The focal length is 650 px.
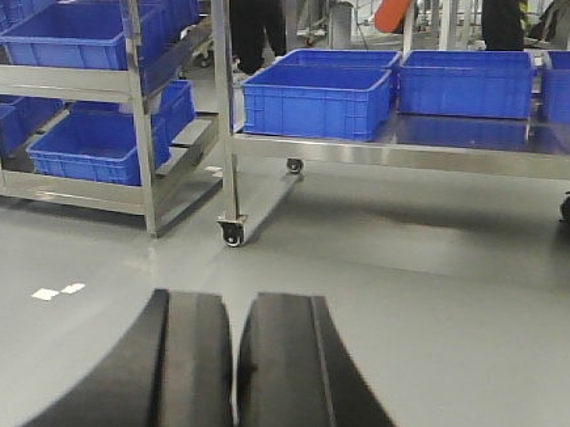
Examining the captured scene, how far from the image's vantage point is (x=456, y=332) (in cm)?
165.5

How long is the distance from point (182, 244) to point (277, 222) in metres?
0.344

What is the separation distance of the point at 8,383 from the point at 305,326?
155.3cm

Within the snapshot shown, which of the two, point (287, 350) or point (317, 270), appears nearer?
point (287, 350)

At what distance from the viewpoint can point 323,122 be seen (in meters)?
1.895

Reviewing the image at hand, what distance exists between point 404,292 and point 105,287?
841mm

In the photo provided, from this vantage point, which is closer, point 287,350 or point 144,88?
point 287,350

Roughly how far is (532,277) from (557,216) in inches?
16.96

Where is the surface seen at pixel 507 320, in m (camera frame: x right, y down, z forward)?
(0.550, 0.265, 1.697)

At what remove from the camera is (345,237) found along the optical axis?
211.7 cm

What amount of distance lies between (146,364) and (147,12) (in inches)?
85.51

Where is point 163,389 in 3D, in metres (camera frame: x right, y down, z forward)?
(-0.016, 0.024, 0.086)

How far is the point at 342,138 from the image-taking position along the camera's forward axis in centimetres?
189.2

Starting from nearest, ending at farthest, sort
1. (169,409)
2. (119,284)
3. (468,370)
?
1. (169,409)
2. (468,370)
3. (119,284)

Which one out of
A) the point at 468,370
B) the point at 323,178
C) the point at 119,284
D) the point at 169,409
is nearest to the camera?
the point at 169,409

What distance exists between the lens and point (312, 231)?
2.159 m

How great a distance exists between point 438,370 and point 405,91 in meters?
0.957

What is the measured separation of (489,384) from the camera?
147.9cm

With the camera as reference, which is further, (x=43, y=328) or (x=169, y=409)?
(x=43, y=328)

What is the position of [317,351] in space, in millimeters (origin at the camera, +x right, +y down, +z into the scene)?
(5, 20, 95)

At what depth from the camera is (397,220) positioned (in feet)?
7.297

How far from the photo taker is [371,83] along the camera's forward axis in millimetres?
2184

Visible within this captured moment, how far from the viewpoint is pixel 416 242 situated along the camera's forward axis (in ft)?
6.803
